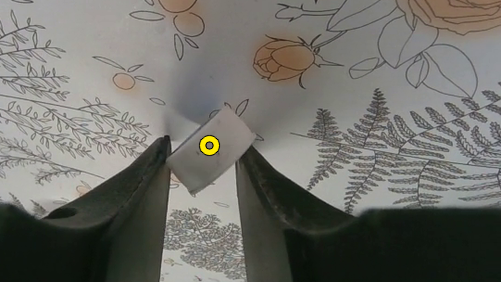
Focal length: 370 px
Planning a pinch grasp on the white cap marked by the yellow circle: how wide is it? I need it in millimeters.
18mm.
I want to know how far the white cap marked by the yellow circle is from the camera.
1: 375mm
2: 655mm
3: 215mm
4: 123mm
4
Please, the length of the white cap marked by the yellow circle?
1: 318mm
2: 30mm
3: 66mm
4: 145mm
2
